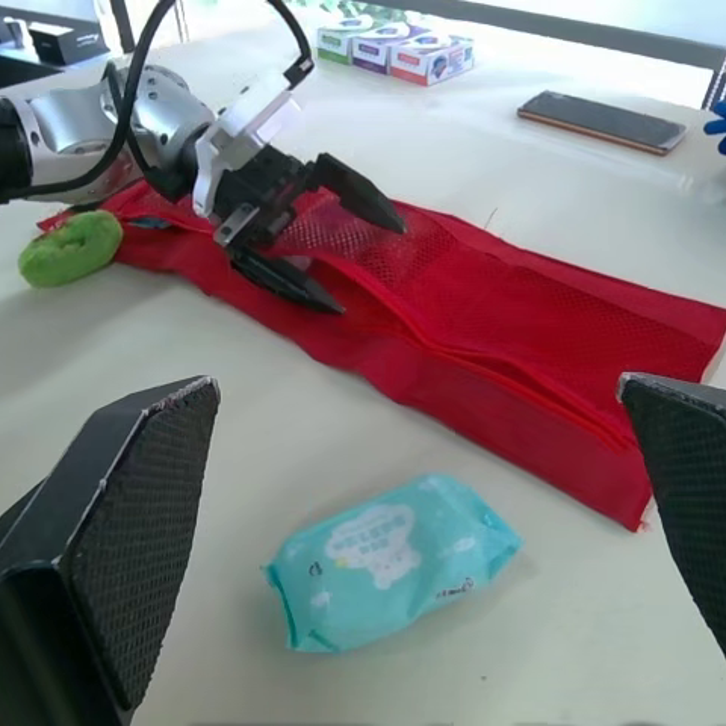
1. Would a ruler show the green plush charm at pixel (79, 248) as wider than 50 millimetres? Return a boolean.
false
